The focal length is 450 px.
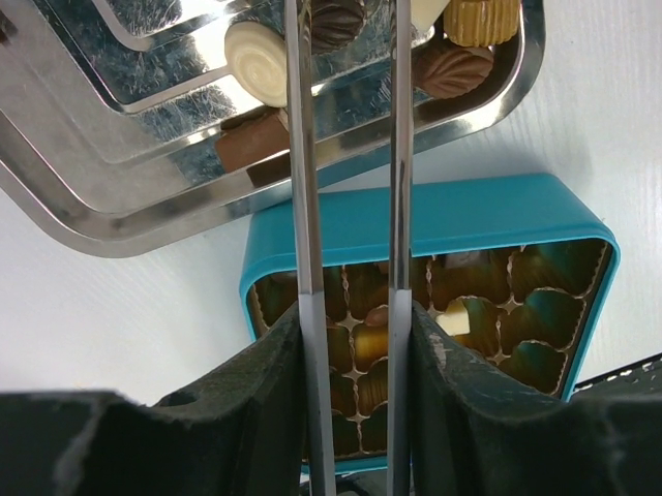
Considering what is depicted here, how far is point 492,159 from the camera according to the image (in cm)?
23.5

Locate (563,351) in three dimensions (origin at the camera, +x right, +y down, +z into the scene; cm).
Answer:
(13.8, 6.2, 25.5)

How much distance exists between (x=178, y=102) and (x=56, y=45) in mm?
51

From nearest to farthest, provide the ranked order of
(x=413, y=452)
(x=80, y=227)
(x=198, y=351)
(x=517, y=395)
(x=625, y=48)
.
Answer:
(x=517, y=395) < (x=413, y=452) < (x=625, y=48) < (x=80, y=227) < (x=198, y=351)

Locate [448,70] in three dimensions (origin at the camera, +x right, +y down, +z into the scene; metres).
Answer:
(0.051, -0.078, 0.192)

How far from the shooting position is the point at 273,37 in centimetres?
18.8

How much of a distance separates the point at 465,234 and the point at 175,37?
15.2 centimetres

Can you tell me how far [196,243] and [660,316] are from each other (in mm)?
332

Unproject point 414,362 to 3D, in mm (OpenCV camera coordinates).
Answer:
(19, 26, 103)

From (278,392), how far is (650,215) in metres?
0.28

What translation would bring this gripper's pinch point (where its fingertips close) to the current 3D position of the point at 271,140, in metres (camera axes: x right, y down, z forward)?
(-0.036, -0.068, 0.057)

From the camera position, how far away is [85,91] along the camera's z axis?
0.678ft

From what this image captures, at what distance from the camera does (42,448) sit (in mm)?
33

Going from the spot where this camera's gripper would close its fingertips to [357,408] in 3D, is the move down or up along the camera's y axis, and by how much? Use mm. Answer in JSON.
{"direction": "down", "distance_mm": 81}

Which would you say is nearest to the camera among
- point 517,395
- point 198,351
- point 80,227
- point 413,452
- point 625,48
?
point 517,395

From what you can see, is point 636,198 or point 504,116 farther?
point 636,198

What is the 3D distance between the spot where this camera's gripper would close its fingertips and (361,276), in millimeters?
84

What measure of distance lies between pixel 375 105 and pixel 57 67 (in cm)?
14.1

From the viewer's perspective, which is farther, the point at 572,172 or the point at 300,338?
the point at 572,172

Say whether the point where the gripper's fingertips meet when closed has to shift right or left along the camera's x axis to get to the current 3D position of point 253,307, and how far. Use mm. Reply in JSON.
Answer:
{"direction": "left", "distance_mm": 45}

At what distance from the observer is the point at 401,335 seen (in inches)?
4.45

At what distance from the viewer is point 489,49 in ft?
0.63

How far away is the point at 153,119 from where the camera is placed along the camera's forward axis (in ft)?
0.70

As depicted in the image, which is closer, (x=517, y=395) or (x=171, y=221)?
(x=517, y=395)

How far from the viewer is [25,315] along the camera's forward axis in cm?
28.3

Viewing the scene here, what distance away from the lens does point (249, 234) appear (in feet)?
0.77

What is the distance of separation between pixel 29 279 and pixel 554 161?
30.4cm
